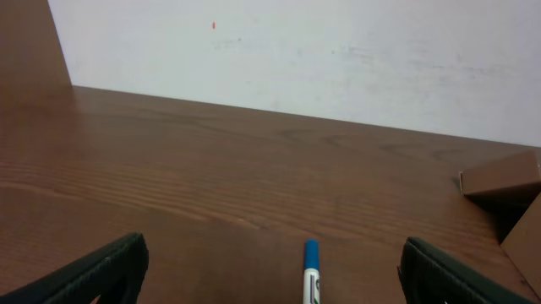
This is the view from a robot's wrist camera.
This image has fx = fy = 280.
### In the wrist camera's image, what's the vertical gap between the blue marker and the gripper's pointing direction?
down: 14.6 cm

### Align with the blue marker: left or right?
right

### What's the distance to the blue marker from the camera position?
24.8 cm

